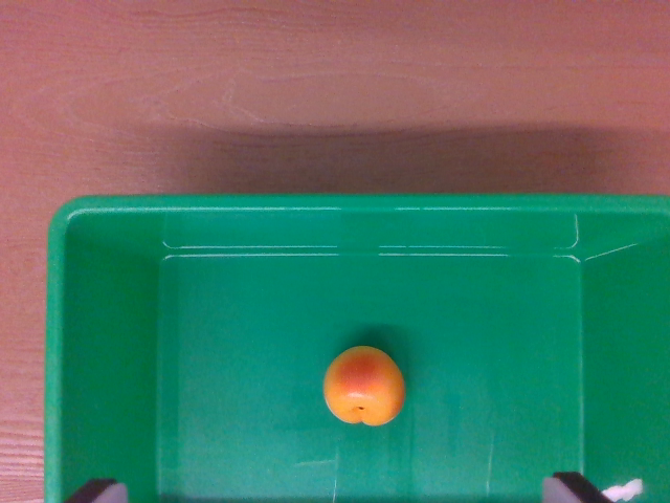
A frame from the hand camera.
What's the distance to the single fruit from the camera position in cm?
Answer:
46.4 centimetres
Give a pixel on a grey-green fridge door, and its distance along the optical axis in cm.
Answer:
Not in this picture
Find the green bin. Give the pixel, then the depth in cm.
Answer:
105,346, 44.9 centimetres
